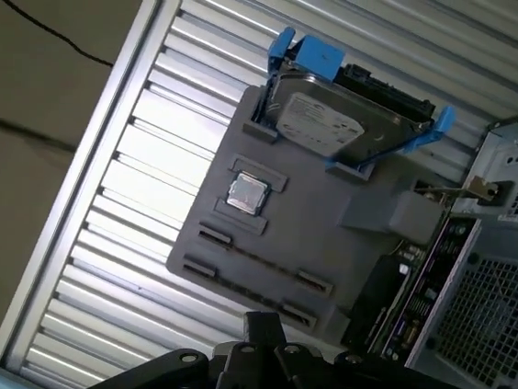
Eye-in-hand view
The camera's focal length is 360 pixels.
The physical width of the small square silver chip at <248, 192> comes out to 37 mm.
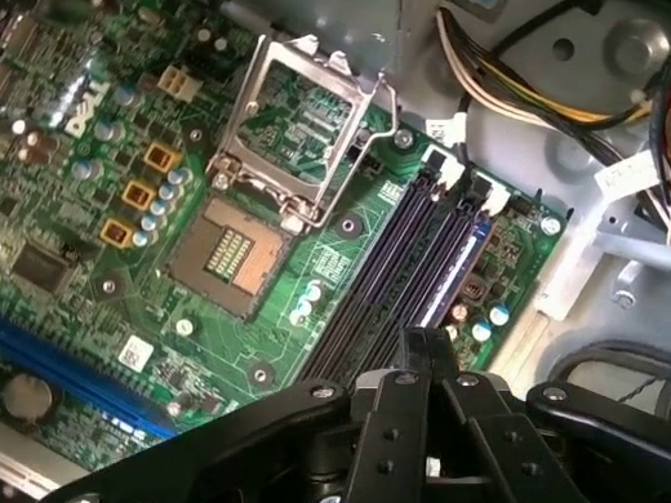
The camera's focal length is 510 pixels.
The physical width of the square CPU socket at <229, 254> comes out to 41 mm.
